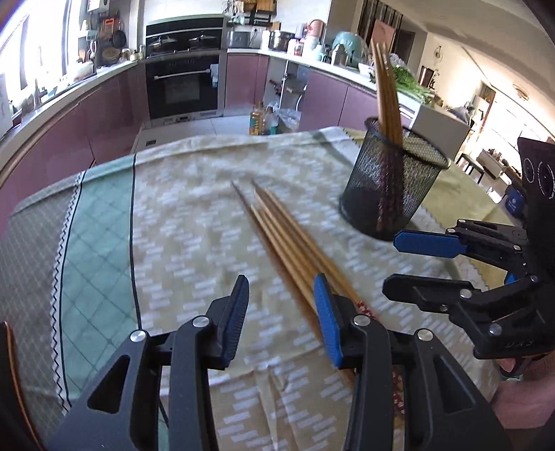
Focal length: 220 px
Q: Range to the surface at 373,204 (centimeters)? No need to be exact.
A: 18
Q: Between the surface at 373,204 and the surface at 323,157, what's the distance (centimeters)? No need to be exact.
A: 13
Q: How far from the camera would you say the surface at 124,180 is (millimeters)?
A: 207
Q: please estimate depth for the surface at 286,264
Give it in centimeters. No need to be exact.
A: 17
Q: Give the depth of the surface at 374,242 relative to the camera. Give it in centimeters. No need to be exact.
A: 19
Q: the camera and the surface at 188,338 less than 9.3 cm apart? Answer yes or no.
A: yes
